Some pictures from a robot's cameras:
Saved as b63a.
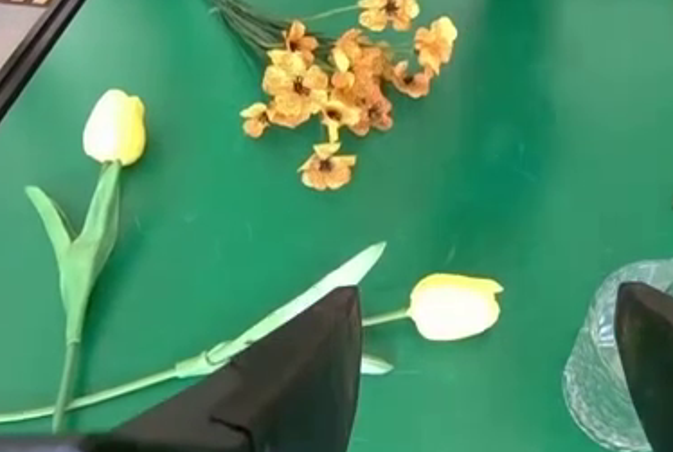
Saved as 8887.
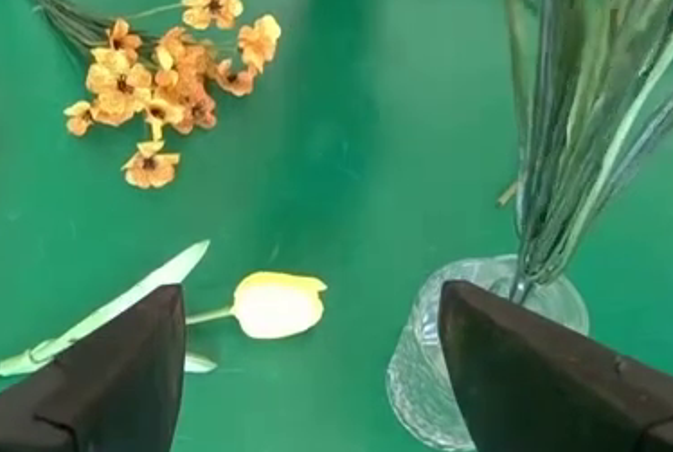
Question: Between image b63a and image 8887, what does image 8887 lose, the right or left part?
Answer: left

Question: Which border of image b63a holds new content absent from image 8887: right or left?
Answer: left

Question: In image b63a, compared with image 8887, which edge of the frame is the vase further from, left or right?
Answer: left

